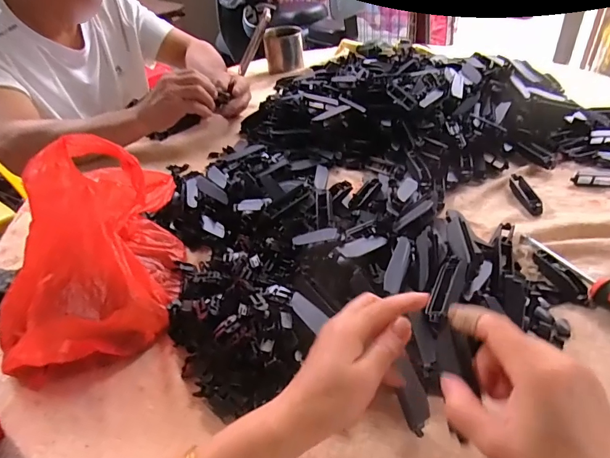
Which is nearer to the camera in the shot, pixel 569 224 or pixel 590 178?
pixel 569 224

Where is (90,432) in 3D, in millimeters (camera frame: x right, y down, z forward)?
(-182, 173, 354)

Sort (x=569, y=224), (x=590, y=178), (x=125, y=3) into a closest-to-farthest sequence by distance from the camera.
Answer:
(x=569, y=224)
(x=590, y=178)
(x=125, y=3)

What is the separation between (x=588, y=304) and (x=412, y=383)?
21.4 cm

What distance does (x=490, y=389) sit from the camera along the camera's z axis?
26.3 cm

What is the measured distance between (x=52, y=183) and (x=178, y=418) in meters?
0.233

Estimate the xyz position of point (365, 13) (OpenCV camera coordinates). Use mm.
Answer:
(339, -1191, 2221)

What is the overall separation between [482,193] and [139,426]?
48.4 centimetres

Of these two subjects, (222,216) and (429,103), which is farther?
(429,103)

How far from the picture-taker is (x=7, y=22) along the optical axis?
0.815 m

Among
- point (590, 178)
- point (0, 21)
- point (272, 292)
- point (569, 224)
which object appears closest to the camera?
point (272, 292)

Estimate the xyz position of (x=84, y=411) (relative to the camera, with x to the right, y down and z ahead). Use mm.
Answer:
(-195, 162, 369)

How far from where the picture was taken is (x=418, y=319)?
35.5cm

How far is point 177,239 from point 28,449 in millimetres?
246

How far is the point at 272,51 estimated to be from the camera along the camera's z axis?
3.049 ft

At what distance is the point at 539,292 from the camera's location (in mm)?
409

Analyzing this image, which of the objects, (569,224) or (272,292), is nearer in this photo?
(272,292)

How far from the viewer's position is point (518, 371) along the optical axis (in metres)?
0.224

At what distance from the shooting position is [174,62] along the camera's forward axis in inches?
38.95

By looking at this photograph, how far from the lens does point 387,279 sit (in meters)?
0.385

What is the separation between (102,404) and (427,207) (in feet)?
1.225

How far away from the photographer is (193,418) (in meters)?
0.353

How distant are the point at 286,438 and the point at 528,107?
0.588 meters
